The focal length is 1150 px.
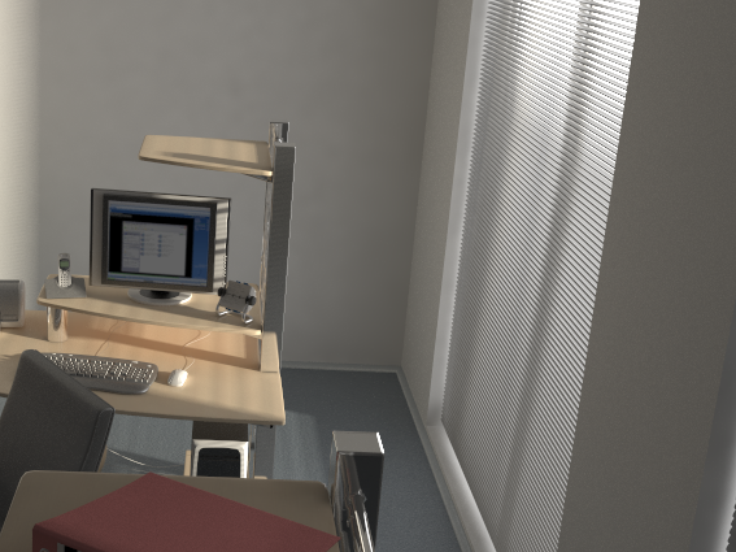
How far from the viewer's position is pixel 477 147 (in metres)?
4.98

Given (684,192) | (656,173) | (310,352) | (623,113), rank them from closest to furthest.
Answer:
(684,192)
(656,173)
(623,113)
(310,352)

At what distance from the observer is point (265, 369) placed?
4169mm

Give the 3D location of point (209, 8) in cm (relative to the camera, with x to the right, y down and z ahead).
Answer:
(-77, -131, 557)

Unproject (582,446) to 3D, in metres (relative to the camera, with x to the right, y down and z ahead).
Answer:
(0.59, 0.47, 3.27)

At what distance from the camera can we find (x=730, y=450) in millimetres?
2491

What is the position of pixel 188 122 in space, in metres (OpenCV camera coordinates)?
(-0.90, -0.77, 5.73)

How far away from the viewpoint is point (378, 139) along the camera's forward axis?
587 centimetres

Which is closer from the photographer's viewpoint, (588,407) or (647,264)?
(647,264)

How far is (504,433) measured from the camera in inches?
172

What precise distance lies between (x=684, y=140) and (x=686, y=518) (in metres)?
0.84

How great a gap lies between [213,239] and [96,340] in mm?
597

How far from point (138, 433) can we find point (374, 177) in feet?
5.84

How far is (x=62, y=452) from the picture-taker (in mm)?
3070

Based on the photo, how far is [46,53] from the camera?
5.54 meters

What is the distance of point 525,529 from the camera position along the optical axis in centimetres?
401

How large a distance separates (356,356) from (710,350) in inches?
150

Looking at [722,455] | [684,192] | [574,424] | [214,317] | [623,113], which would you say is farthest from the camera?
[214,317]

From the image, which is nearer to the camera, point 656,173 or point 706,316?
point 706,316

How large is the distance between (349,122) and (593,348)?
2.88m

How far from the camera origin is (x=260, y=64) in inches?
224

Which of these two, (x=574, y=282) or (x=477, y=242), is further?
(x=477, y=242)

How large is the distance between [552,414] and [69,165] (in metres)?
3.04
